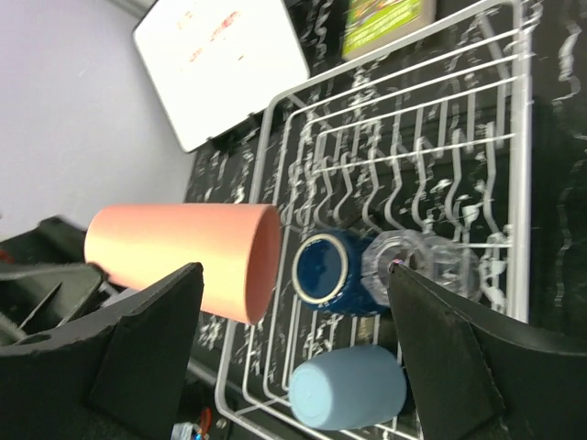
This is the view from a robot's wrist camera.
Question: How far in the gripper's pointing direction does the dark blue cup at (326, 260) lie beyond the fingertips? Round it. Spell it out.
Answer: Twelve centimetres.

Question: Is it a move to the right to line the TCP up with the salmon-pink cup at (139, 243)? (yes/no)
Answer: No.

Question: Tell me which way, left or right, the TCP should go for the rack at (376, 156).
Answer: Right.

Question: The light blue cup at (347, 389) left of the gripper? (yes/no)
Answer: No.

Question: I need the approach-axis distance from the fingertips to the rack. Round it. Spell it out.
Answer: Thirty centimetres.

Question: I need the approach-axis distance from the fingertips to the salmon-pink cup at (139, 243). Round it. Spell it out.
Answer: Seven centimetres.

